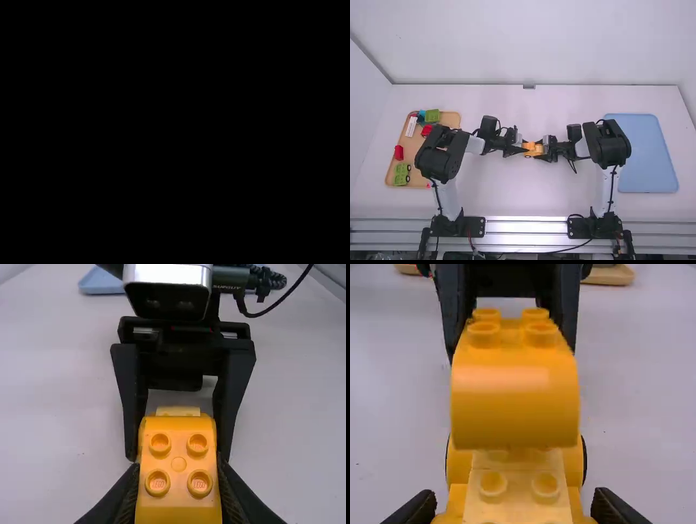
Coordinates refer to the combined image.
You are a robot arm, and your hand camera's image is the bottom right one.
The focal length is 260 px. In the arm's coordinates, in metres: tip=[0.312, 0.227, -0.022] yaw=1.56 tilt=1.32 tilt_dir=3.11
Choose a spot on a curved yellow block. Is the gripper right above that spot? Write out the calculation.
Curved yellow block: at (514, 400)
Where the gripper would land: (517, 503)
Error right in the picture ≈ -0.003 m
Error up in the picture ≈ -0.003 m
Picture right, in the arm's axes = (cos(yaw), sin(yaw)) = (cos(1.56), sin(1.56)) = (0.011, 1.000)
Picture up, in the arm's axes = (-sin(yaw), cos(yaw)) = (-1.000, 0.011)
Move = error right · picture right + error up · picture up = -0.003 · (0.011, 1.000) + (-0.003) · (-1.000, 0.011) = (0.003, -0.003) m
Target = tip + move = (0.312, 0.227) + (0.003, -0.003) = (0.315, 0.224) m
Length of the move = √(0.003² + (-0.003)²) = 0.004 m
Lined up (within 0.02 m)? 0.004 < 0.02, so yes
